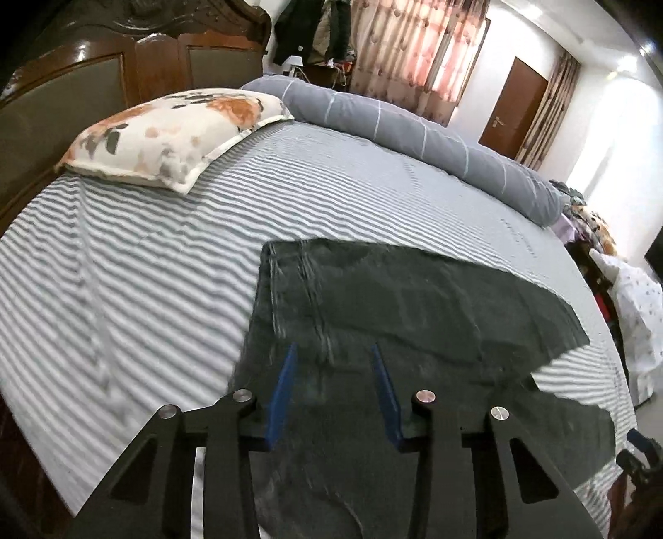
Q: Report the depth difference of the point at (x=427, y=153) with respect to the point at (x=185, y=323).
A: ~0.599 m
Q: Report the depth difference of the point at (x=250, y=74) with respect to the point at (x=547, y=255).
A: ~0.383 m
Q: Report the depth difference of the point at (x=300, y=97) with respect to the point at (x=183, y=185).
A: ~0.459 m
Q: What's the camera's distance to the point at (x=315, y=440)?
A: ~0.189 m
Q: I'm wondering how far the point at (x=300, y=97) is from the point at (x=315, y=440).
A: ~1.008 m
